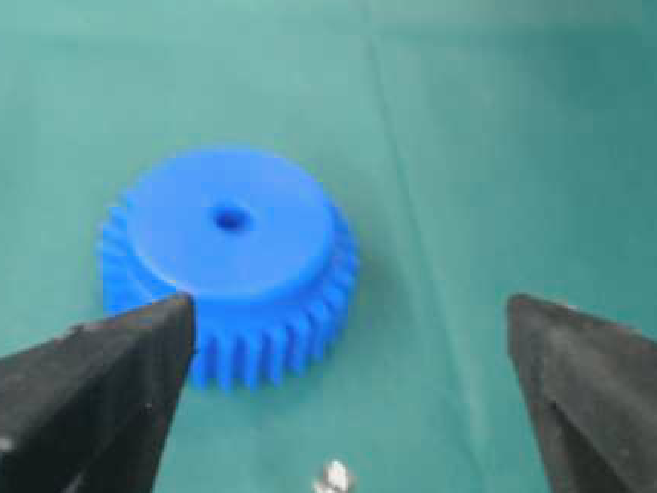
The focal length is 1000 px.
range to the surface at 584,265 (centimeters) = 42
range to the surface at 535,227 (centimeters) = 43
range to the surface at 408,455 (centimeters) = 35
range to the surface at 428,55 (centimeters) = 50
